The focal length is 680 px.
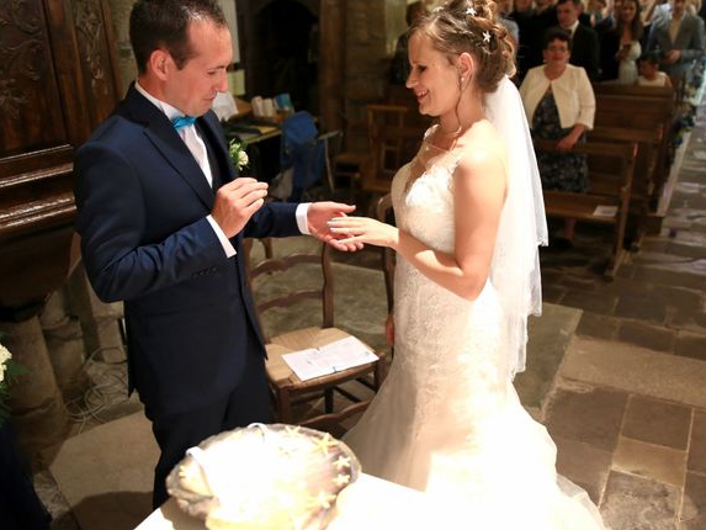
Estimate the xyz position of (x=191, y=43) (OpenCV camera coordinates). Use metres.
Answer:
(-0.38, -0.52, 1.60)

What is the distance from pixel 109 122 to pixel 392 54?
6223mm

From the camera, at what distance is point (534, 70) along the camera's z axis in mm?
5170

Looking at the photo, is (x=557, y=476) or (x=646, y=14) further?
(x=646, y=14)

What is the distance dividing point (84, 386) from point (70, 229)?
3.88 feet

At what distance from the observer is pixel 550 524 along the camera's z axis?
7.57ft

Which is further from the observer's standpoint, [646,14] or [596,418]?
[646,14]

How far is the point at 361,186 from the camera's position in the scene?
5.83 m

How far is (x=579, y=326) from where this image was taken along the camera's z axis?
4226 millimetres

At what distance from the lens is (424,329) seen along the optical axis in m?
2.30

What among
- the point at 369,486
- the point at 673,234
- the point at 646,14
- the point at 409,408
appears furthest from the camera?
the point at 646,14

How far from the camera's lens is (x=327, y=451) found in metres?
1.44

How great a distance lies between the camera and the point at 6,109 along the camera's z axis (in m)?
2.41

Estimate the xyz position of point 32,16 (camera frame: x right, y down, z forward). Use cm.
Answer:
(-115, -89, 243)

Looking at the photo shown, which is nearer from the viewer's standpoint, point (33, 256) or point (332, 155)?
point (33, 256)

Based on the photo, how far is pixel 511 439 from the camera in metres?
2.36

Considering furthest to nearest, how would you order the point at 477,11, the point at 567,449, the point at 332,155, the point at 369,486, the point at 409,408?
the point at 332,155 > the point at 567,449 > the point at 409,408 > the point at 477,11 > the point at 369,486

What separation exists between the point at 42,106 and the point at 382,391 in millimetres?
1664

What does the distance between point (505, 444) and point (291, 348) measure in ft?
3.37

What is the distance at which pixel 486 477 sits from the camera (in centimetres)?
228

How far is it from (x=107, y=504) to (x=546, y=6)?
720 centimetres

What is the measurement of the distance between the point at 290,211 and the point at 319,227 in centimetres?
12

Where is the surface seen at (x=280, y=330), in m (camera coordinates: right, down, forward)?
(-0.45, 0.41, 4.19)
